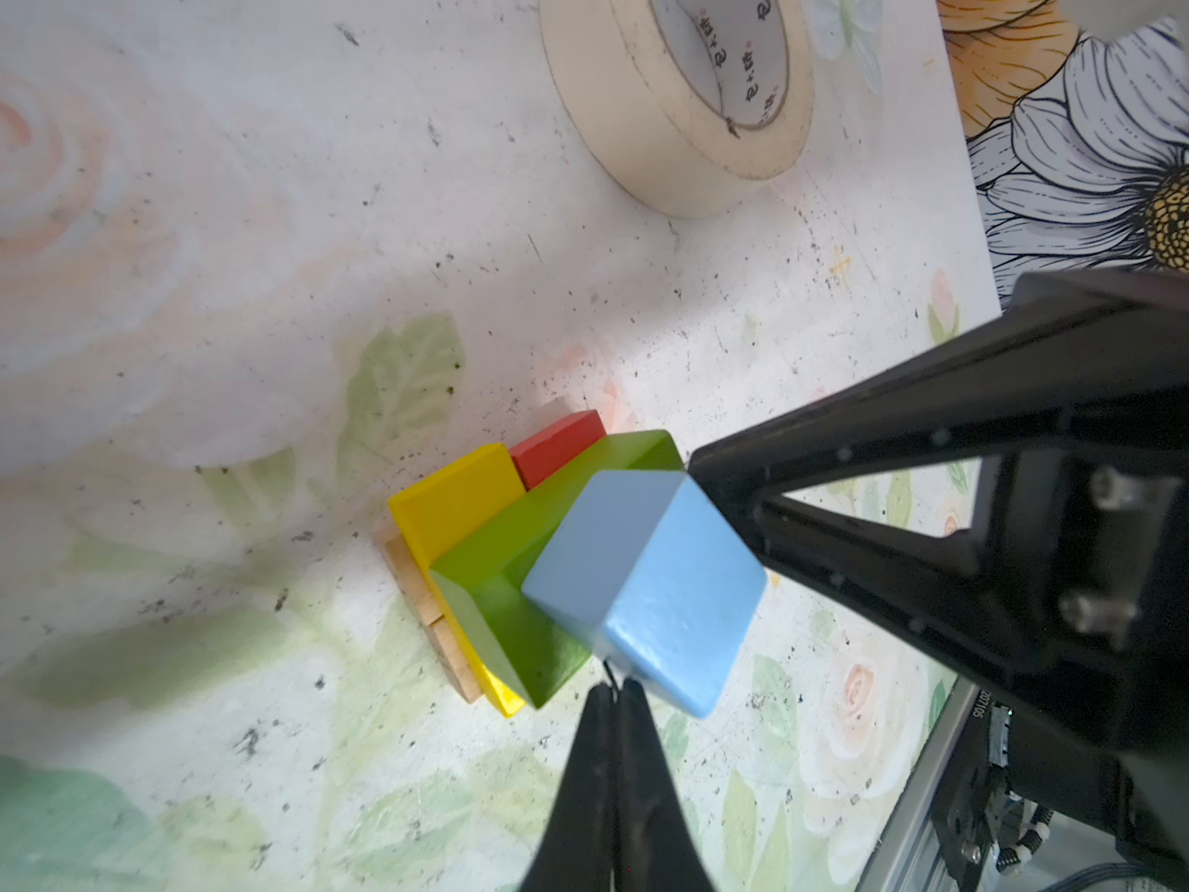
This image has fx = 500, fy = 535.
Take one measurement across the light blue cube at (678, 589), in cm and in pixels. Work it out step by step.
Real size ~ 4.0 cm
Opposite edges: (565, 516), (745, 633)
Size in the image = sqrt((745 - 565)**2 + (633 - 516)**2) = 215 px
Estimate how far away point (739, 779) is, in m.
0.22
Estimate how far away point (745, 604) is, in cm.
9.5
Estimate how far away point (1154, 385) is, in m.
0.07
